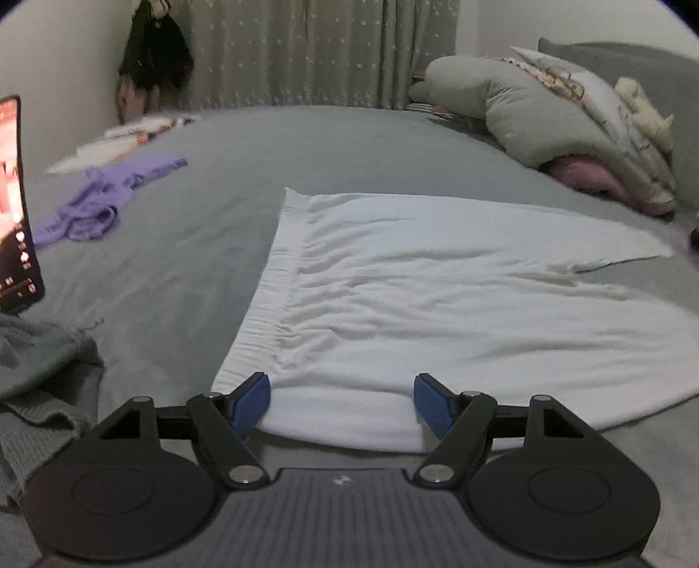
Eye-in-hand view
The camera depth at the grey bed at <350, 149> is 0.584 metres.
The white trousers at <437, 306> and point <378, 102> differ in depth, and the closer of them is the white trousers at <437, 306>.
Of point <318, 381> and point <339, 320>, the one with the larger depth is point <339, 320>.
